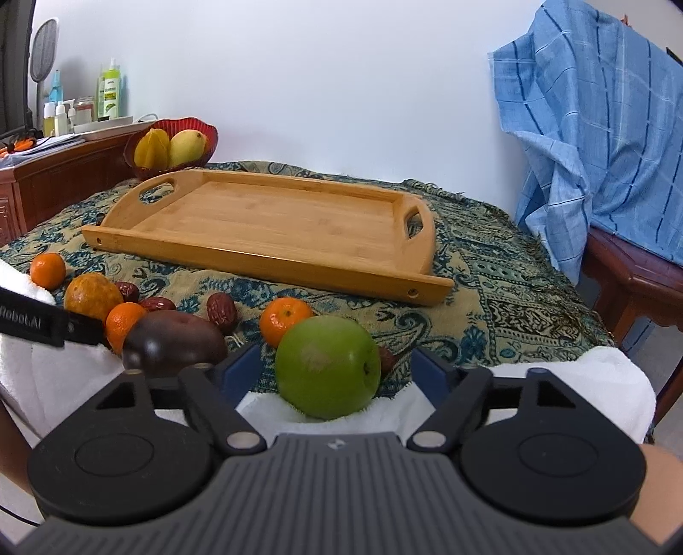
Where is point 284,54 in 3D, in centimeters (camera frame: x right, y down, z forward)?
(-13.4, -54.9, 65.6)

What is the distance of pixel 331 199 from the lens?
0.444 metres

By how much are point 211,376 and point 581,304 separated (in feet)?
1.355

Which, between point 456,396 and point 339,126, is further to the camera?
point 339,126

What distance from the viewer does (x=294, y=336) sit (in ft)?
0.548

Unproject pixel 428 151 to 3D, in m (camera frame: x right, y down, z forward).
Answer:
(0.223, -0.301, 0.730)

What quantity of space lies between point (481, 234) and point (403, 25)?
561 mm

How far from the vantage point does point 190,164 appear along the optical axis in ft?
1.848

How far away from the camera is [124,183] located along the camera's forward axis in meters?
0.556

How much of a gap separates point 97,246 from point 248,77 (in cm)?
63.4

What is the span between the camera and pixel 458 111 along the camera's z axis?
67.2 cm

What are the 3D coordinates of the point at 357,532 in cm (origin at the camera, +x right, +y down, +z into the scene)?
(0.3, 3.7, 3.4)

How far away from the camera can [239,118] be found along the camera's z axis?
74.6 cm

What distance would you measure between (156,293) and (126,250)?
0.244 feet

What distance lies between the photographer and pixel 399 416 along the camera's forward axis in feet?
0.520

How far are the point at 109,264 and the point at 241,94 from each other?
649 mm

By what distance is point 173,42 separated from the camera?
646mm

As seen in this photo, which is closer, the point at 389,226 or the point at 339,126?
the point at 389,226

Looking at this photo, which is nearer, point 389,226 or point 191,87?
point 389,226

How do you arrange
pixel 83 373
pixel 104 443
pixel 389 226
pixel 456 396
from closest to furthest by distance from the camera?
pixel 104 443 < pixel 456 396 < pixel 83 373 < pixel 389 226

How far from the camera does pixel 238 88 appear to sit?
70.8 centimetres

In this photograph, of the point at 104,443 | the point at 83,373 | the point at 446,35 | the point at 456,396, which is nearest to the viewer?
the point at 104,443

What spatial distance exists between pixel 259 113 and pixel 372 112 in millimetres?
289
